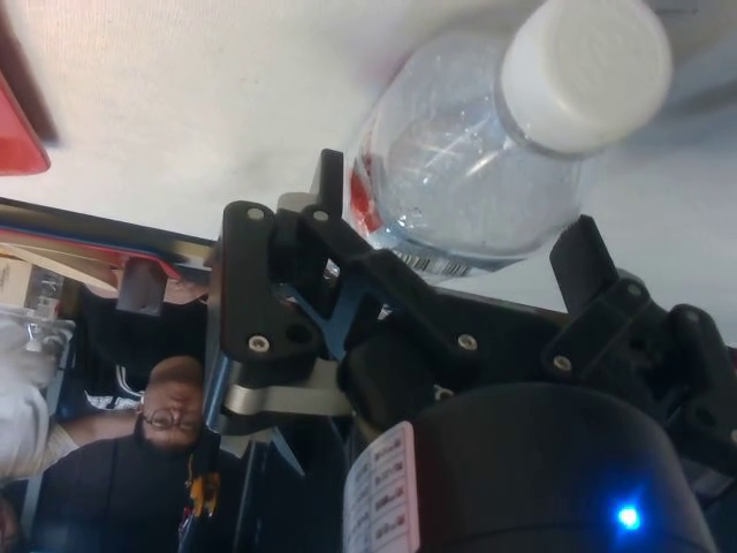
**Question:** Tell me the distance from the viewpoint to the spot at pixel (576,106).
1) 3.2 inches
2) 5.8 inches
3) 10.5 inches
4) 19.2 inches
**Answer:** 2

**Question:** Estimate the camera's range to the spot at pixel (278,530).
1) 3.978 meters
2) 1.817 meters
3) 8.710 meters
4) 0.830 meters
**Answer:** 1

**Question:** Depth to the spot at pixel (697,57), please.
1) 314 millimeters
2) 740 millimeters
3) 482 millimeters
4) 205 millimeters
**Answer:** 4

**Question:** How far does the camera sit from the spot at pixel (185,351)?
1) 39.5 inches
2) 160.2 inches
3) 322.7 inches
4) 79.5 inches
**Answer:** 4

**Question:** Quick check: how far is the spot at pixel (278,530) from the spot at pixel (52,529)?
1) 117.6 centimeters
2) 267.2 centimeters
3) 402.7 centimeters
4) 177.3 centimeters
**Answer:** 1

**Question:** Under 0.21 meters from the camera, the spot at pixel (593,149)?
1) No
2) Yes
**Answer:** 2

